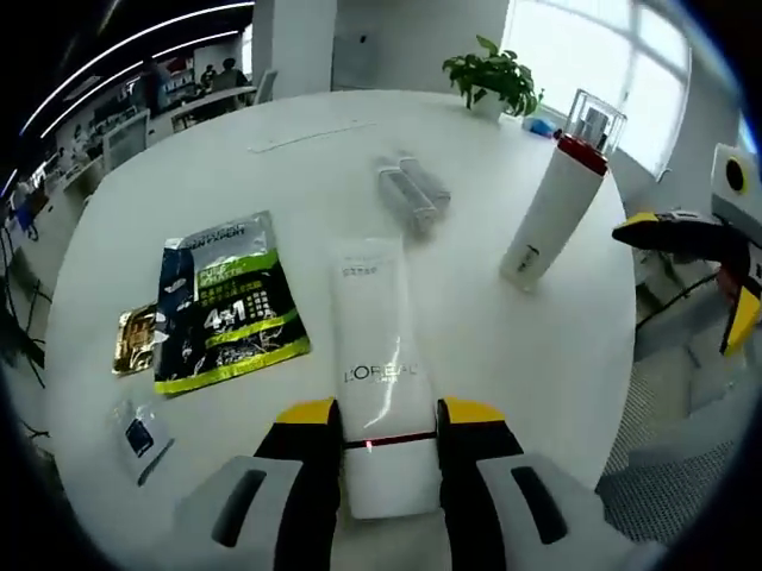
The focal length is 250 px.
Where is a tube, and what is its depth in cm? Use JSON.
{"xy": [375, 357], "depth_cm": 11.7}
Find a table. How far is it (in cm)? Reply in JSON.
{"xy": [500, 357], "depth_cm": 15.7}
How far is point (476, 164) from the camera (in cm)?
37.5
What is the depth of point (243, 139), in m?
0.39
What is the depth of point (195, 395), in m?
0.11
